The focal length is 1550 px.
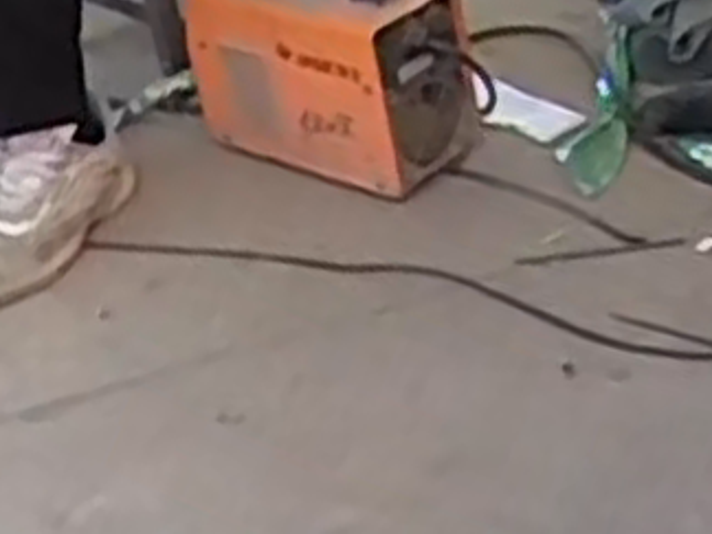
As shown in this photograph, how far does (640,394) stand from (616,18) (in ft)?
1.26

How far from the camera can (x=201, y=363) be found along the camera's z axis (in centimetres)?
132.6

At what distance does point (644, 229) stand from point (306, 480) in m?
0.38

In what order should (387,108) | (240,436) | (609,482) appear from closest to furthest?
1. (609,482)
2. (240,436)
3. (387,108)

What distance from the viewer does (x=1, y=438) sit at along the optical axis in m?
1.30

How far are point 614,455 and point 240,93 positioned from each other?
0.56 meters

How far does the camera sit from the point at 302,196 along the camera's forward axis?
149.3 cm

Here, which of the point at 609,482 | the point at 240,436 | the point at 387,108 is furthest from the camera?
the point at 387,108

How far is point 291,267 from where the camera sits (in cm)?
141.4

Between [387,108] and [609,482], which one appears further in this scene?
[387,108]

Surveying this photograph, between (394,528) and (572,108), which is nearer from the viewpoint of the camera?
(394,528)

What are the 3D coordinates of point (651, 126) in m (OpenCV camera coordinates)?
(0.277, -0.131, 1.431)

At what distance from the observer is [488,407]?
1229mm

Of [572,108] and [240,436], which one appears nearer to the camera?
[240,436]

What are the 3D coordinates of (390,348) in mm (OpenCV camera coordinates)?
(29, 68, 1296)

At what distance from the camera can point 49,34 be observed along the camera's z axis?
4.732ft

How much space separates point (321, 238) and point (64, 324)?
0.24m

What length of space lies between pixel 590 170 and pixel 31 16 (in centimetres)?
52.7

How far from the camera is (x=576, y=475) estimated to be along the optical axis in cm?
115.0

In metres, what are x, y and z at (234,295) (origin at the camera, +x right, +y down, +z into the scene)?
(-0.107, 0.025, 1.390)

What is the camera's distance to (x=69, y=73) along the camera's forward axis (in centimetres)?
145.3

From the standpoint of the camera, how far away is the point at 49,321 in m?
1.43

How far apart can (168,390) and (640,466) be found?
16.05 inches
